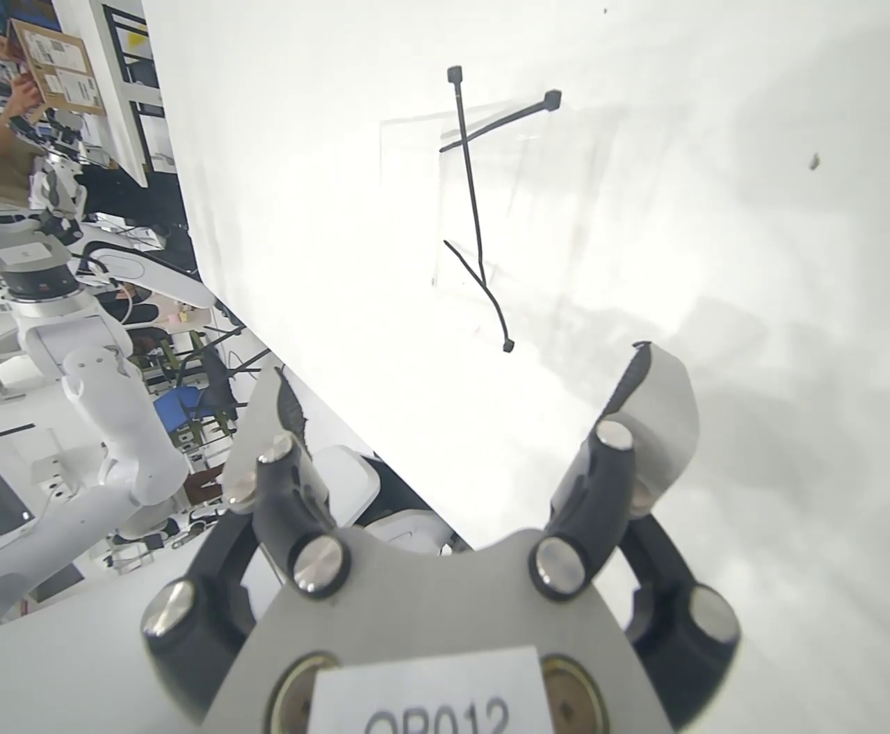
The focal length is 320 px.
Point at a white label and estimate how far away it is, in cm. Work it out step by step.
Location: (480, 691)
Endpoints: (314, 690), (544, 690)
Size in the image = 544 − 314 = 230 px
Physical size ≈ 3.4 cm
Distance from the camera = focal length × physical size ÷ size in the image = 320 × 3.4 ÷ 230 = 4.7 cm
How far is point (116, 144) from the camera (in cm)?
126.9
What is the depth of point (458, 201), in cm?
18.6
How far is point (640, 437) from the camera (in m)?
0.082
